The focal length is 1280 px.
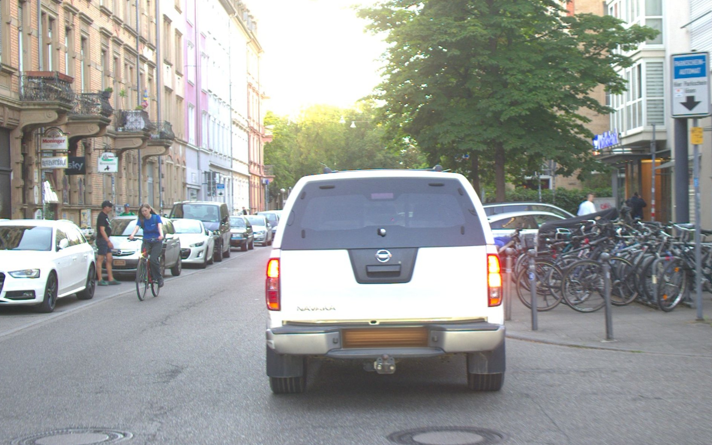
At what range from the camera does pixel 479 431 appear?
28.6 ft

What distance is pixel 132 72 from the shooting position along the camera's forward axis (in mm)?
50269

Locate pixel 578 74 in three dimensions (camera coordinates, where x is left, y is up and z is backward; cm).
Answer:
(-585, 386, -3386)

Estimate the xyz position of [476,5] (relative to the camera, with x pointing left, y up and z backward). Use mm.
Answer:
(-3240, 5800, -34603)

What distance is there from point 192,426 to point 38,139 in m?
29.2

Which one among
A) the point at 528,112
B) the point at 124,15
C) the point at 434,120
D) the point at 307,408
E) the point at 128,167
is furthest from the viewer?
the point at 124,15

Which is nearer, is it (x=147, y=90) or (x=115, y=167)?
(x=115, y=167)

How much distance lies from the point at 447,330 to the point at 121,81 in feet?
133

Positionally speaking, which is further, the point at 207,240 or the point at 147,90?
the point at 147,90

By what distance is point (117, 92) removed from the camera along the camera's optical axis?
41603 mm

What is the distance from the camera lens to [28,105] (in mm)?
34853

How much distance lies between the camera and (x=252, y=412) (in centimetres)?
960

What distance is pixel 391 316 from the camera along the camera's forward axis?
9.05m

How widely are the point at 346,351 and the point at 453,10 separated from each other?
26352 mm

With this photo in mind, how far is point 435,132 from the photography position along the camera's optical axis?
38.5 metres

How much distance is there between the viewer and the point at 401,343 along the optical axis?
9.08 meters

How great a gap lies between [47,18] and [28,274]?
19.8m

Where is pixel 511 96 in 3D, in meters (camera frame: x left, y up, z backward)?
(-4.12, 3.31, -33.97)

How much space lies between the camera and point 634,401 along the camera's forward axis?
10084 millimetres

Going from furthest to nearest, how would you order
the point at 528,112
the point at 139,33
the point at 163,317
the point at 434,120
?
the point at 139,33 → the point at 434,120 → the point at 528,112 → the point at 163,317

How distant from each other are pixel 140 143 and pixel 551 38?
62.1 ft

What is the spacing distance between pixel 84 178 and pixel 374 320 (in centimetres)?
3460

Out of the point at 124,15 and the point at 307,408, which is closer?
the point at 307,408
